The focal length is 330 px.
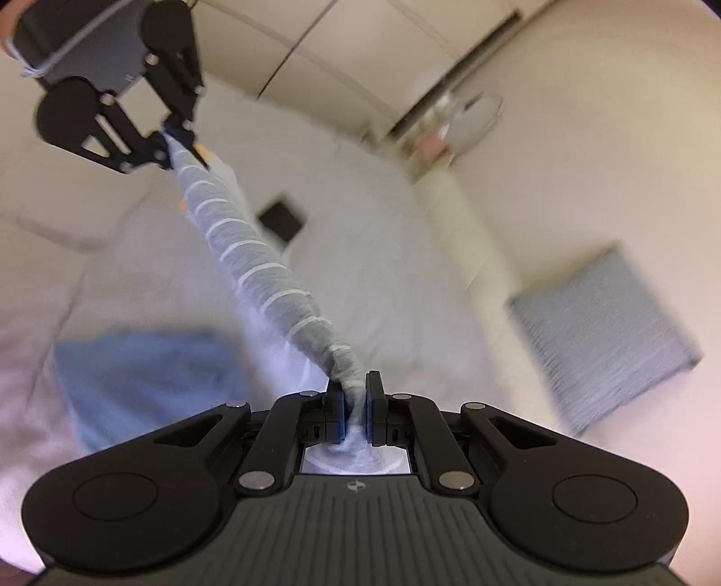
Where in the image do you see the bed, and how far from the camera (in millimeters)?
(383, 252), 736 millimeters

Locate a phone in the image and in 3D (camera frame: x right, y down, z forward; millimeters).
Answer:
(282, 219), at (-134, -167, 581)

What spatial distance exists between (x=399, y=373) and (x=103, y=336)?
0.446 m

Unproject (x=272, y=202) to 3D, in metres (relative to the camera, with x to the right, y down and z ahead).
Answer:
(-0.155, -0.202, 0.588)

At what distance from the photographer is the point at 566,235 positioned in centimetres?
91.6

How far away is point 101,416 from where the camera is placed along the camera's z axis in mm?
248

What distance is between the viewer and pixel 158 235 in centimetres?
45.7

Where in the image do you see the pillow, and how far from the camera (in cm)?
(604, 333), 62.2 cm

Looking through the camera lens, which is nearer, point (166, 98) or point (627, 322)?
point (166, 98)

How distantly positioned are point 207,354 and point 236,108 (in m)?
0.881

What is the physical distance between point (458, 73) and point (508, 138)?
2.476ft

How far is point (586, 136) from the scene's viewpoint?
0.922m

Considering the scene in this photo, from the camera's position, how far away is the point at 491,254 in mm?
991

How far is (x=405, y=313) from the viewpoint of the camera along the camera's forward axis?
67.4 centimetres

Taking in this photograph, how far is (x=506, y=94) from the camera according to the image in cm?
132.4

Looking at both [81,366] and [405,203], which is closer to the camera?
[81,366]

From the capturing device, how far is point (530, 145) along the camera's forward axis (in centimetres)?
113.2

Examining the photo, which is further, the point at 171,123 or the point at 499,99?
the point at 499,99

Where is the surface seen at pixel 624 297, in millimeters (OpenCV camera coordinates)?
(652, -35, 628)

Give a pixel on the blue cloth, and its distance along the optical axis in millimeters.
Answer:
(144, 383), 310 millimeters

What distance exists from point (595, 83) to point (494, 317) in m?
1.198
